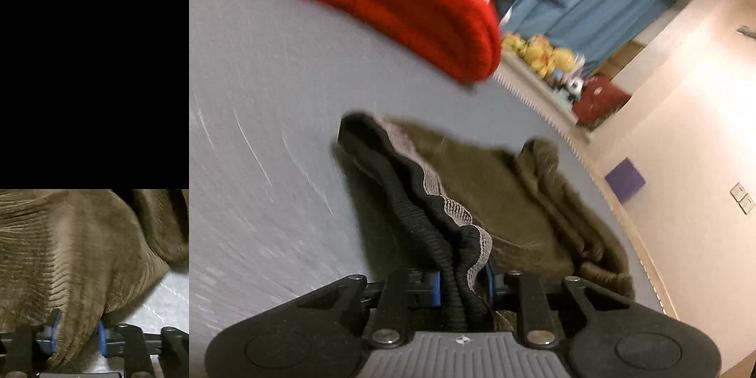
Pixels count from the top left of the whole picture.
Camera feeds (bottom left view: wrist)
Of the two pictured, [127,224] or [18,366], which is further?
[127,224]

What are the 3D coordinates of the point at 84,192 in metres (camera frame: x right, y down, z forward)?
(-0.009, -0.082, 0.181)

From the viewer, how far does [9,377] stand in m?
0.057

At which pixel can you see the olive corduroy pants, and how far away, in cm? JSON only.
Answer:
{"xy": [81, 222], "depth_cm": 16.9}

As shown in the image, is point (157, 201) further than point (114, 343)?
Yes

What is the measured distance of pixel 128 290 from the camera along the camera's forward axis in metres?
0.160

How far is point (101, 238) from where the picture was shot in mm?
167

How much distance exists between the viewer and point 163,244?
20.5cm

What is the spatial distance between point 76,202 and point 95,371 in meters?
0.145

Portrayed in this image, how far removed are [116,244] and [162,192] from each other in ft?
0.385

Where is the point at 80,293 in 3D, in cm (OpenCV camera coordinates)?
(-0.9, 0.7, 14.2)

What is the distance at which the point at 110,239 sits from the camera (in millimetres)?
168

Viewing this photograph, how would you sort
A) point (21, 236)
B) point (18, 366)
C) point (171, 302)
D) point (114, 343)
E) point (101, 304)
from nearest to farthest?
point (18, 366)
point (114, 343)
point (101, 304)
point (21, 236)
point (171, 302)

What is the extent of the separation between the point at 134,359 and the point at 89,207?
142 millimetres

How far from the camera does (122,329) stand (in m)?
0.098

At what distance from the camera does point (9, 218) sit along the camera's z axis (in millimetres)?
178

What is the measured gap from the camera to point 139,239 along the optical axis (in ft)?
0.591
